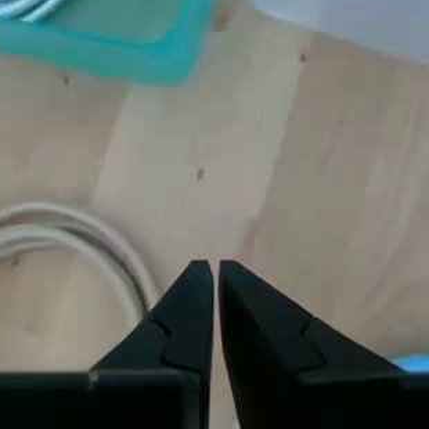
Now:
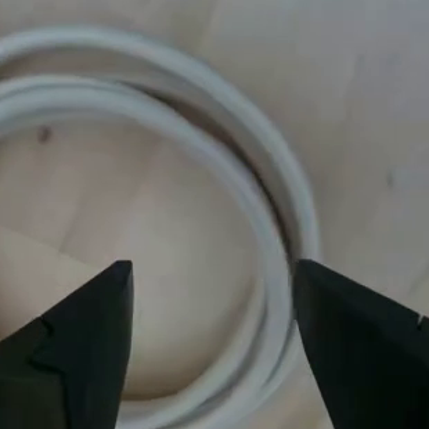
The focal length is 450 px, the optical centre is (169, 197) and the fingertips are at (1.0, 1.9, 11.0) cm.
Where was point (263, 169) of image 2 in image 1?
[128, 269]
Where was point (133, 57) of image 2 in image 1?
[62, 214]
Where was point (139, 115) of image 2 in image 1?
[66, 241]
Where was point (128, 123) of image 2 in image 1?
[58, 249]
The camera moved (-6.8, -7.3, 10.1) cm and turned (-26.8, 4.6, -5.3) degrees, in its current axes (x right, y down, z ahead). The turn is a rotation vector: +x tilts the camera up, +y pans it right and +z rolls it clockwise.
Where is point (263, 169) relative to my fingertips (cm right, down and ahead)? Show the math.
Match in image 1: (128, 269)
Lens distortion: small
Without the rotation = (128, 269) rotated by (26.8, -4.6, 5.3) degrees = (92, 47)
Shift in x = 92 − 263 = -171 px
Pixels from centre = 92 − 169 = -77 px
Depth = (focal length × move right − pixels from centre × move ahead) ÷ shift = (450 × (-6.8) − (-77) × 10.1) ÷ (-171) = (-3060 − (-777.7)) ÷ (-171) = -2282.3 ÷ (-171) = 13.3 cm
Right of the camera = (x − centre x) × depth ÷ focal length = (263 − 169) × 13.3 ÷ 450 = 2.8 cm
Down from the camera = (y − centre y) × depth ÷ focal length = (169 − 197) × 13.3 ÷ 450 = -0.8 cm
Offset = (right, down, depth) − fingertips = (2.8, -0.8, 13.3) − (1.0, 1.9, 11.0) = (1.8, -2.7, 2.3) cm
Between the fingers? no
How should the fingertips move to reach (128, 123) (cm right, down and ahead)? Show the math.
Match in image 1: (58, 249)
Lens distortion: small
Without the rotation = (58, 249) rotated by (26.8, -4.6, 5.3) degrees = (15, 16)
Shift in x = 15 − 128 = -113 px
Pixels from centre = 15 − 169 = -154 px
Depth = (focal length × move right − pixels from centre × move ahead) ÷ shift = (450 × (-6.8) − (-154) × 10.1) ÷ (-113) = (-3060 − (-1555.4)) ÷ (-113) = -1504.6 ÷ (-113) = 13.3 cm
Right of the camera = (x − centre x) × depth ÷ focal length = (128 − 169) × 13.3 ÷ 450 = -1.2 cm
Down from the camera = (y − centre y) × depth ÷ focal length = (123 − 197) × 13.3 ÷ 450 = -2.2 cm
Offset = (right, down, depth) − fingertips = (-1.2, -2.2, 13.3) − (1.0, 1.9, 11.0) = (-2.2, -4.1, 2.3) cm
Between the fingers? no
